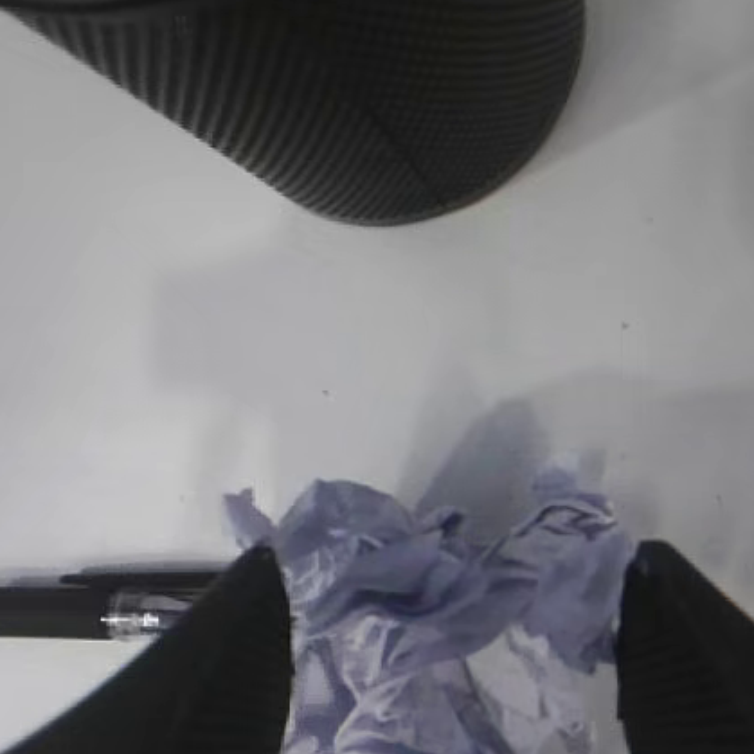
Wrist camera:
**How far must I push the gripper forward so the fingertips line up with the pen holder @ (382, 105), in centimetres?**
3 cm.

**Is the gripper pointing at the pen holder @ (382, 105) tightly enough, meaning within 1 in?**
No.

